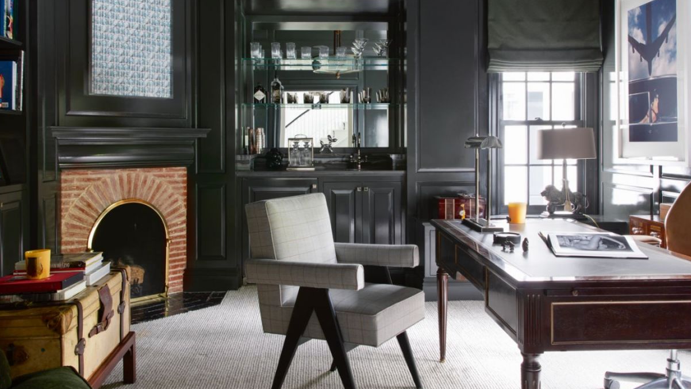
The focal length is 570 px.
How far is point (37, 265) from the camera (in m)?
2.500
